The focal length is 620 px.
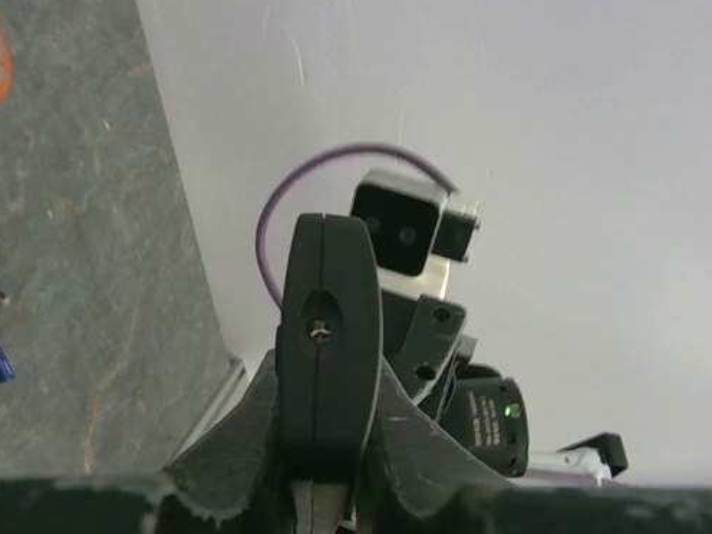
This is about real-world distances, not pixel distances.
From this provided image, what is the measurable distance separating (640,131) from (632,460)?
436 mm

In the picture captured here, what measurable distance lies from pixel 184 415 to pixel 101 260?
203 millimetres

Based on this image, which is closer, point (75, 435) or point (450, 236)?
point (450, 236)

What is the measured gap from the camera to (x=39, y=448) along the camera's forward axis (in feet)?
1.389

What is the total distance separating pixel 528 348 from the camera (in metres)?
0.814

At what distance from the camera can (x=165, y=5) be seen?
728 millimetres

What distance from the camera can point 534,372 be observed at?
82.0cm

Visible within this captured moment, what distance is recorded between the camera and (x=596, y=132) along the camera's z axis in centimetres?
73.3

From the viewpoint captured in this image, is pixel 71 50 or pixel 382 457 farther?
pixel 71 50

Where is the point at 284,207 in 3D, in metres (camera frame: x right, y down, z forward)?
(-0.090, -0.075, 0.784)

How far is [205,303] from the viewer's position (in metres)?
0.764

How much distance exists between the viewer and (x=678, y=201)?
74.4 centimetres

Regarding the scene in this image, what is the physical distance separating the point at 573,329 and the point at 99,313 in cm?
57.1

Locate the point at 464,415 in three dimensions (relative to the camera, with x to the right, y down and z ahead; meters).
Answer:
(0.057, 0.078, 0.325)

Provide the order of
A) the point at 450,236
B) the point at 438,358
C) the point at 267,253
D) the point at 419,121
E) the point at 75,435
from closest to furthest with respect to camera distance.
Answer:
the point at 438,358 → the point at 450,236 → the point at 75,435 → the point at 419,121 → the point at 267,253

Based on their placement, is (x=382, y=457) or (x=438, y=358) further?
(x=438, y=358)

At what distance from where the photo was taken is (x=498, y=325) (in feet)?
2.652

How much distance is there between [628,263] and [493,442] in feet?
1.740

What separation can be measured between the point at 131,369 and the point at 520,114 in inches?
20.19

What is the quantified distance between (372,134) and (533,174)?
199mm

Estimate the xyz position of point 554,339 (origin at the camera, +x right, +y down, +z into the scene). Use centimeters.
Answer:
(25.6, 9.4, 80.7)

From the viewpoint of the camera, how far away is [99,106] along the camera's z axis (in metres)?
0.582

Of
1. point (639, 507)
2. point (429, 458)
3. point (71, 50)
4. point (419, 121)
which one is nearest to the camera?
point (639, 507)
